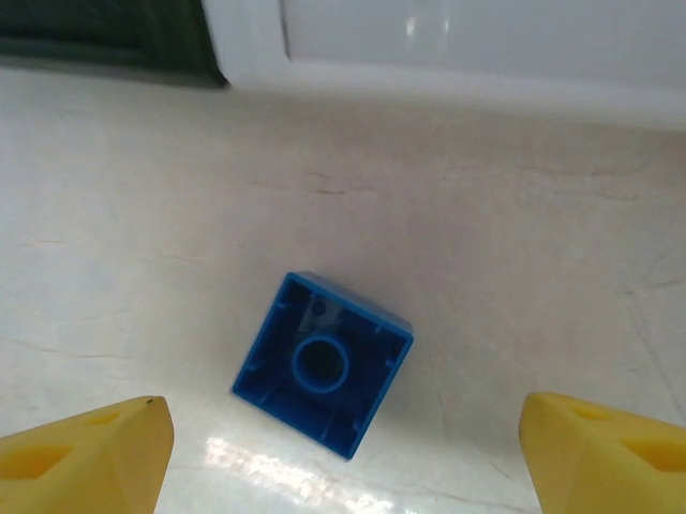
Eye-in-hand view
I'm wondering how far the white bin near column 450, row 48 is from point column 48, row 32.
Roughly 3.6 inches
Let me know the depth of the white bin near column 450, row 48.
Roughly 3.1 inches
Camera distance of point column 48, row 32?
Roughly 3.8 inches
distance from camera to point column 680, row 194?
Roughly 4.0 inches
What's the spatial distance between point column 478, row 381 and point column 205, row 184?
Roughly 3.7 inches
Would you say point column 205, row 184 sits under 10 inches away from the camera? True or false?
True
